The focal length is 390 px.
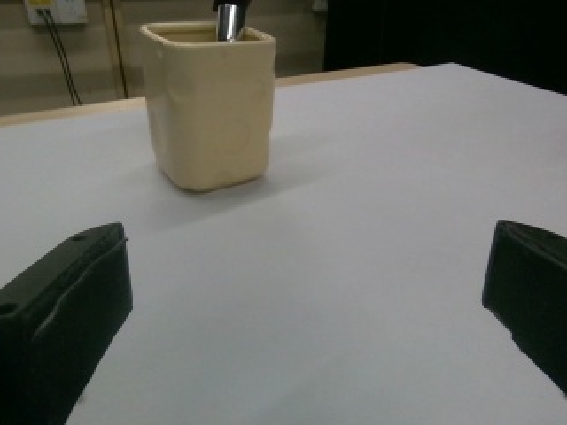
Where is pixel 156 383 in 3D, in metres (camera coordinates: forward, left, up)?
(0.167, 0.056, -0.076)

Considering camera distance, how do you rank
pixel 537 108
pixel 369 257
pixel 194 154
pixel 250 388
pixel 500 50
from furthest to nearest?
pixel 500 50
pixel 537 108
pixel 194 154
pixel 369 257
pixel 250 388

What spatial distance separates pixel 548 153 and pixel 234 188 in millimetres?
335

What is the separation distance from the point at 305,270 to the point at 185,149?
12.0cm

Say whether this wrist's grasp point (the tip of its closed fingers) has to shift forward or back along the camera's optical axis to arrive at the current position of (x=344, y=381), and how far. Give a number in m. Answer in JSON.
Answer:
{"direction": "forward", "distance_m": 0.062}

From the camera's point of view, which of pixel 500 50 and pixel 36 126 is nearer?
pixel 36 126

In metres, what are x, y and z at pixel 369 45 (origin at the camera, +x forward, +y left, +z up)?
(1.511, -0.334, 0.654)

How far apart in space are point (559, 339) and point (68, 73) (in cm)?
153.3

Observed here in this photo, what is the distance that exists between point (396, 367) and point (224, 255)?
0.380 feet

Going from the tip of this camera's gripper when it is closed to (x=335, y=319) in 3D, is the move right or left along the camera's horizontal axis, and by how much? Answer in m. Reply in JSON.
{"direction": "right", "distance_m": 0.023}

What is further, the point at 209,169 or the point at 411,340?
the point at 209,169

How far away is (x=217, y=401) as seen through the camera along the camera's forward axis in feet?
0.536

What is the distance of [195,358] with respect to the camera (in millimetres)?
179

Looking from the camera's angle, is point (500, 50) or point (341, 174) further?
point (500, 50)

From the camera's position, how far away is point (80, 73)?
51.76 inches

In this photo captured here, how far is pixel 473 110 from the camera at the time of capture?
1.664 ft

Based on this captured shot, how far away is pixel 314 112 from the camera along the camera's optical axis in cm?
46.2

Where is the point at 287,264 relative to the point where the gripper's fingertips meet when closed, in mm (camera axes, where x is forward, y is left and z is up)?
(124, 3, -25)

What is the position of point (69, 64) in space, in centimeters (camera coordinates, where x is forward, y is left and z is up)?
(128.0, 73.2, 50.7)

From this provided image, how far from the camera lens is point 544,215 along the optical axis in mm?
309

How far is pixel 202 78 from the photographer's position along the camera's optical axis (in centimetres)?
24.2

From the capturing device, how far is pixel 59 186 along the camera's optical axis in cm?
29.1

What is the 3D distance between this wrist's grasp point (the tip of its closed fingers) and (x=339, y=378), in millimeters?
96

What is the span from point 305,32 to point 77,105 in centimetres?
107.8

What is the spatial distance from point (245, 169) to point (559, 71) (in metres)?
1.082

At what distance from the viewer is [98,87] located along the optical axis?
4.517 feet

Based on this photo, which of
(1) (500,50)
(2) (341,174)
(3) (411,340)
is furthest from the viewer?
(1) (500,50)
